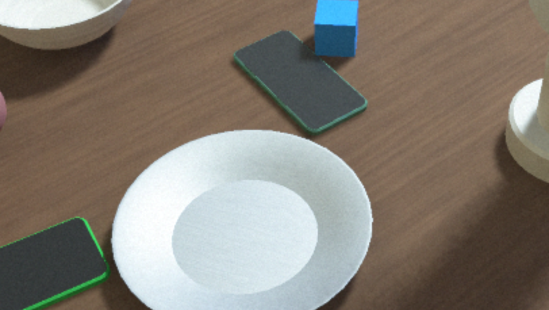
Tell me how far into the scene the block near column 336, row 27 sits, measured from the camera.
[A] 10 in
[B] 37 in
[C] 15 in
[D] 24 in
[B] 37 in
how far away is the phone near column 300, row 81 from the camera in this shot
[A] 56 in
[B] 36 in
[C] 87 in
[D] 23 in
[B] 36 in
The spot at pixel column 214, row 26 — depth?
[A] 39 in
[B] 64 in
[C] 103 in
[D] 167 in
[A] 39 in
